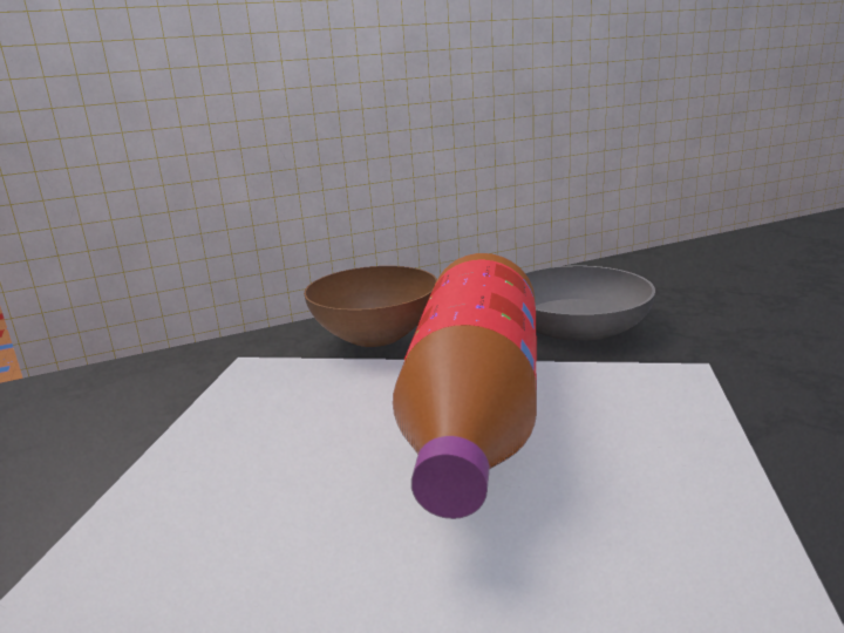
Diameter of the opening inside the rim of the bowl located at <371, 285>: 9.3 centimetres
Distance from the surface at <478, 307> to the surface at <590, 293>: 21.6 centimetres
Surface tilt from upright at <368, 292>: 34°
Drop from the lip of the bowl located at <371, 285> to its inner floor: 3.7 centimetres
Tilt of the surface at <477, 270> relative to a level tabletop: 0°
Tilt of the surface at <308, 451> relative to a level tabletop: 0°
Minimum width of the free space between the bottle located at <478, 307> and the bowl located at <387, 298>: 0.5 centimetres
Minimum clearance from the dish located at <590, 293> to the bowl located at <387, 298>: 4.9 centimetres
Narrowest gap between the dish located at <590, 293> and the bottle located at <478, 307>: 1.0 centimetres
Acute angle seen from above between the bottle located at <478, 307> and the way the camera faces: 10°
